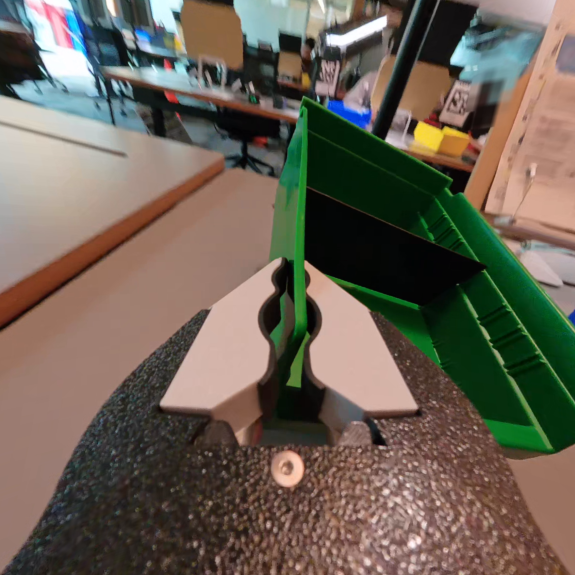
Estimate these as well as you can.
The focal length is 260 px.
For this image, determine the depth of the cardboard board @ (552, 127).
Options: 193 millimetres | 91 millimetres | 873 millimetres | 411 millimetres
411 millimetres
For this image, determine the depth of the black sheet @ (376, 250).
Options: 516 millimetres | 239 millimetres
239 millimetres
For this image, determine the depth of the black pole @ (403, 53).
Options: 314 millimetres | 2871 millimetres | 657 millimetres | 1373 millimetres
657 millimetres
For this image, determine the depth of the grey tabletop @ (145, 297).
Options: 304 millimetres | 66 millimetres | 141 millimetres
304 millimetres
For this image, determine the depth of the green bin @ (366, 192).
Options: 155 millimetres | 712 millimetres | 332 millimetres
332 millimetres
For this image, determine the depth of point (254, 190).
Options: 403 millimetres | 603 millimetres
603 millimetres
